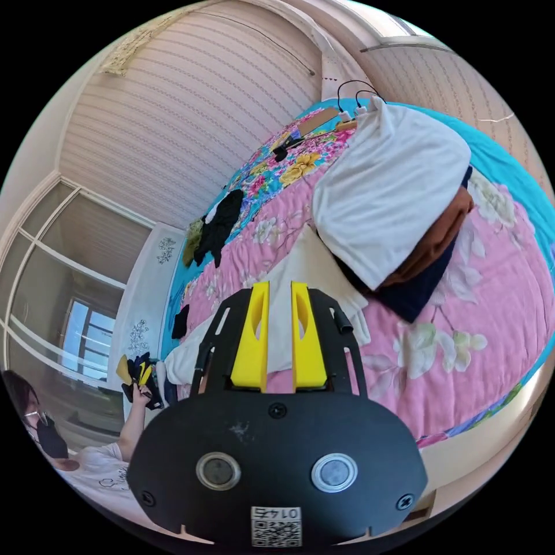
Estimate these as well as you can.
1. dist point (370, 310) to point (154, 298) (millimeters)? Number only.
1953
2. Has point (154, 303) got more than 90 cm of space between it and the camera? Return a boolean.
true
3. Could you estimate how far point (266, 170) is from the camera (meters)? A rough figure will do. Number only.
0.97
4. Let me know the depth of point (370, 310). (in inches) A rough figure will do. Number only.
11
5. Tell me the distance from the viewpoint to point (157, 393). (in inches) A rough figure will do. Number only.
30
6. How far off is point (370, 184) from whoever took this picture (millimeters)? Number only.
219
